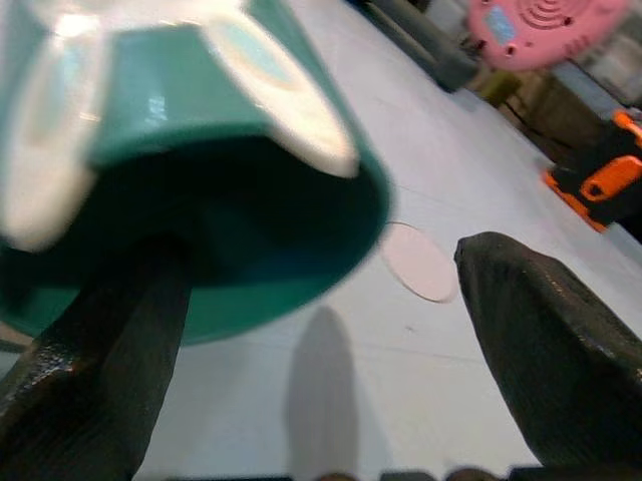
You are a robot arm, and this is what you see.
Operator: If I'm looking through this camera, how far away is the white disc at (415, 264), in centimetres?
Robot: That's 20.5 centimetres.
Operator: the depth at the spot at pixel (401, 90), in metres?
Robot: 0.365 metres or so.
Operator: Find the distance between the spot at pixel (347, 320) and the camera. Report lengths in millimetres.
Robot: Maybe 158 millimetres.
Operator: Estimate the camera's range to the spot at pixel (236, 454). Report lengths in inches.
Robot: The depth is 4.2 inches.
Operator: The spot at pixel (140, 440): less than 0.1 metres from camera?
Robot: yes
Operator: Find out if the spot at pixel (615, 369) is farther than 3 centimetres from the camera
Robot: yes
